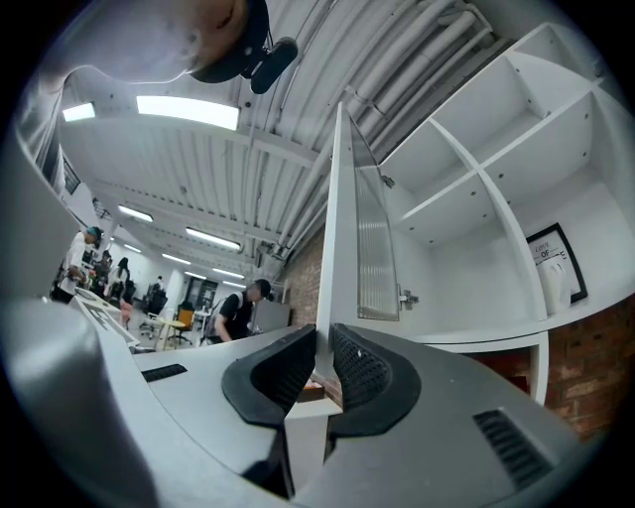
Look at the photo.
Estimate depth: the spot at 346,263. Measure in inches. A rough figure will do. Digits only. 5
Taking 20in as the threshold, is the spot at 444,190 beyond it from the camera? No.
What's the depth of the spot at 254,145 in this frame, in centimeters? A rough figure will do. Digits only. 120
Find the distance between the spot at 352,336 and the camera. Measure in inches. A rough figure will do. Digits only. 4
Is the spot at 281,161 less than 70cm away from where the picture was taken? No.
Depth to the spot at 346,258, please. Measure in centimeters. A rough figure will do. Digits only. 14
